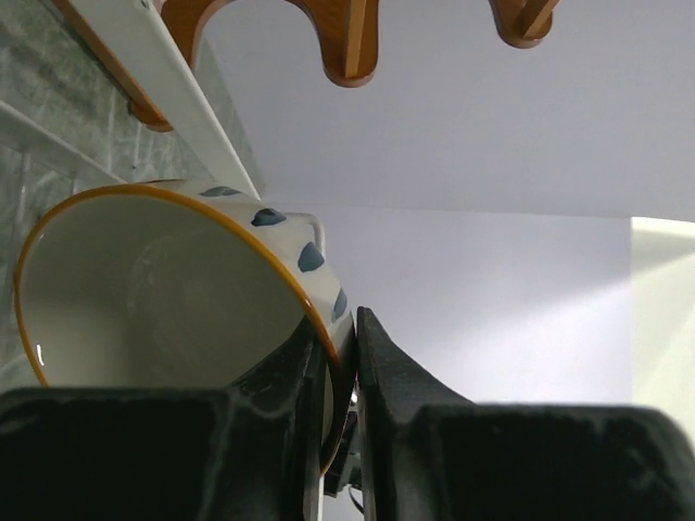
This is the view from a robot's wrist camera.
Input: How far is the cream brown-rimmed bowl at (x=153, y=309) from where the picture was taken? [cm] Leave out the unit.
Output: 16.7
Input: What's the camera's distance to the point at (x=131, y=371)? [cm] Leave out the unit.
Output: 16.6
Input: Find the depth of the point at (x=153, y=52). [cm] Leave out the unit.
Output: 8.6
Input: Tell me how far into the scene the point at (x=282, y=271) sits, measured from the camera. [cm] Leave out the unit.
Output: 10.8
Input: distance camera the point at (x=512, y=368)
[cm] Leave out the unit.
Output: 94.4
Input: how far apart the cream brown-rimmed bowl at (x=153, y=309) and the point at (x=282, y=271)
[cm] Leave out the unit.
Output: 8.6
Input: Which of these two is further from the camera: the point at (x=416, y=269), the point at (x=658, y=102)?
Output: point at (x=416, y=269)
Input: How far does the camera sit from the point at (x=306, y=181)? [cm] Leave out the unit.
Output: 89.4
